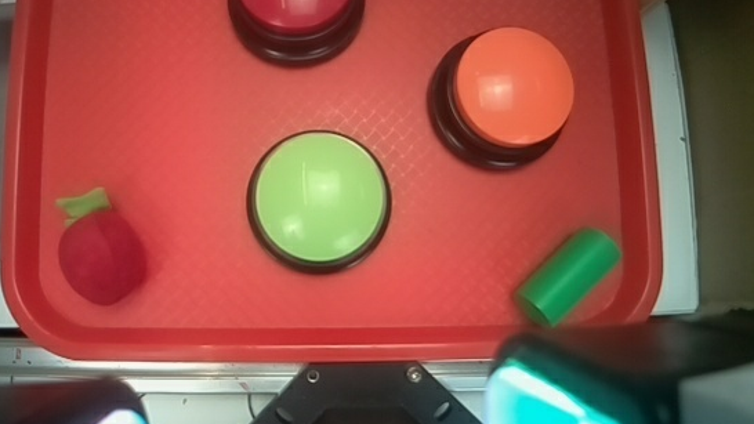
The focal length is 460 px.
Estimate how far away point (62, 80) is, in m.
0.284
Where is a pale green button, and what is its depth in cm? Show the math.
Pixel: (319, 199)
Edge pixels: (319, 131), (319, 272)
Apparent span = 272 - 131 = 141 px
Real span ≈ 8.1 cm
Distance from the camera = focal length * real span / apparent span = 460 * 8.1 / 141 = 26.4 cm
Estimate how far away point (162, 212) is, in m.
0.282
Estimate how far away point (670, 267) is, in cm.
29.2
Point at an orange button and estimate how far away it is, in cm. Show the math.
Pixel: (501, 98)
Edge pixels: (513, 28), (513, 151)
Apparent span = 151 - 28 = 123 px
Real span ≈ 7.3 cm
Distance from the camera = focal length * real span / apparent span = 460 * 7.3 / 123 = 27.3 cm
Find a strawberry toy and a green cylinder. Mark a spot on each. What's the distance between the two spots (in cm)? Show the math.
Strawberry toy: at (101, 253), depth ≈ 24.6 cm
Green cylinder: at (569, 275), depth ≈ 26.1 cm
Gap across the image ≈ 26.5 cm
Depth gap = 26.1 - 24.6 = 1.5 cm
Total distance = sqrt(gap across the image^2 + depth gap^2) = sqrt(26.5^2 + 1.5^2) = 26.5 cm
